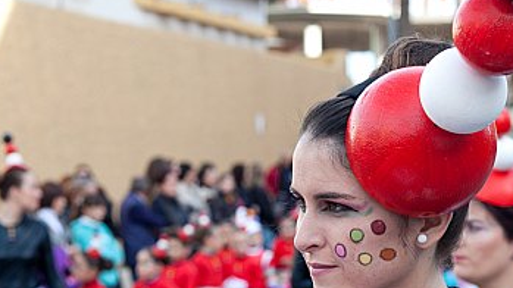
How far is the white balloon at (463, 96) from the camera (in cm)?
157.9
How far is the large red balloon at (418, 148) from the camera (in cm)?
166.9
